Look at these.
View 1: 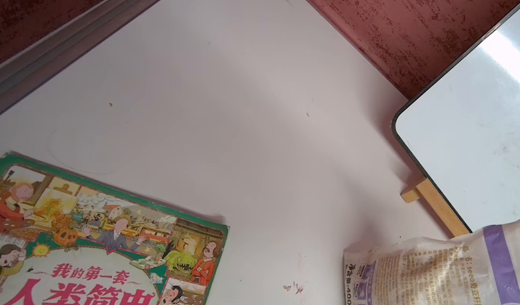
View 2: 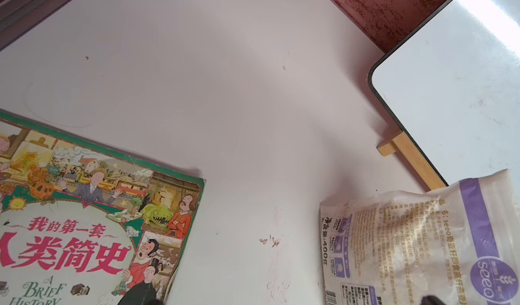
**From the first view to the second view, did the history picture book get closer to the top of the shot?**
yes

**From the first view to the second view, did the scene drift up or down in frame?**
up

